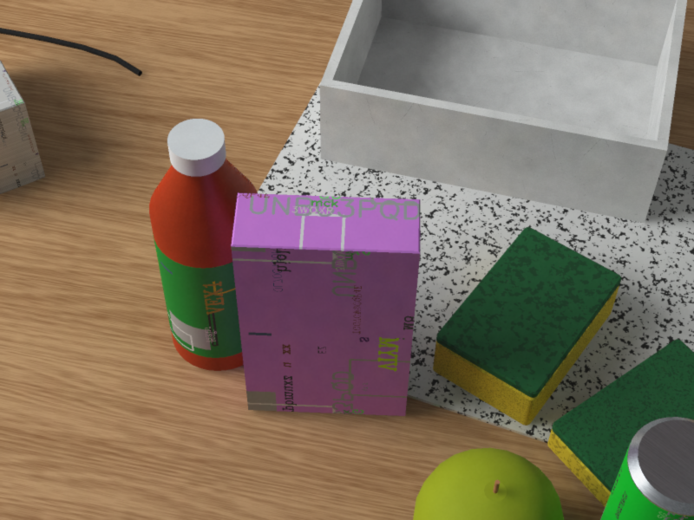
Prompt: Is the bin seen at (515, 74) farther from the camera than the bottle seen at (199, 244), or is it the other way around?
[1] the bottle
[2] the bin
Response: [2] the bin

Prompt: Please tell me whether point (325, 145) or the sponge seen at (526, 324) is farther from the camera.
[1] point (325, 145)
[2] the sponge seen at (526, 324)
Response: [1] point (325, 145)

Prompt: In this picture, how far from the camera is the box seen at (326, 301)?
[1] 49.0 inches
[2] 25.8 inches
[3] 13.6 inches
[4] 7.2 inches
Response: [2] 25.8 inches

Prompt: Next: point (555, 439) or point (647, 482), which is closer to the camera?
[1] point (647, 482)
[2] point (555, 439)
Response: [1] point (647, 482)

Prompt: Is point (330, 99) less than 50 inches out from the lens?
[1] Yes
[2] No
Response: [1] Yes

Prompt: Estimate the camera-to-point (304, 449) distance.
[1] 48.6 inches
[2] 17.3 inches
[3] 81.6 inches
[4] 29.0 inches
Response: [4] 29.0 inches

